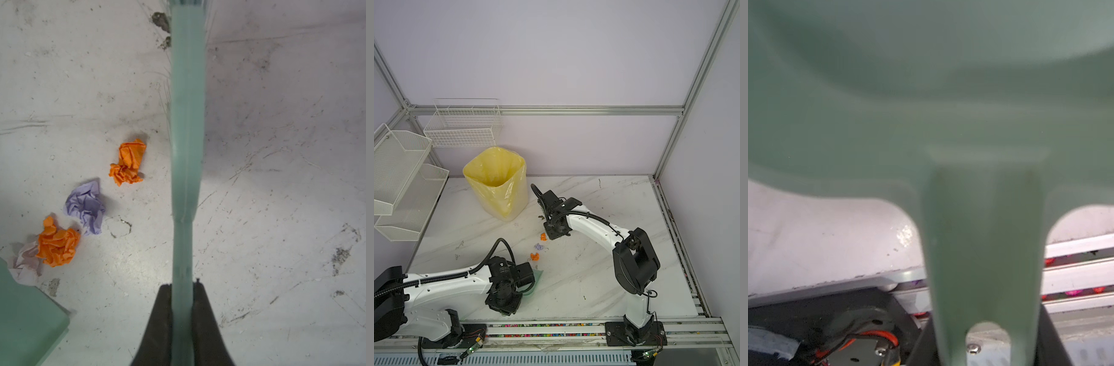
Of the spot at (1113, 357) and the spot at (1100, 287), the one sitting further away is the spot at (1113, 357).
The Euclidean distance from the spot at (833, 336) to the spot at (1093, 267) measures 15 centimeters.
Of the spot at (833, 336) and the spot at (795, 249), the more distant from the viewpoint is the spot at (833, 336).
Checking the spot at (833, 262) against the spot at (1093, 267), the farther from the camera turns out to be the spot at (833, 262).
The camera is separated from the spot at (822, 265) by 16 centimeters.
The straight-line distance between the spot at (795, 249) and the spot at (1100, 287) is 16 centimeters.
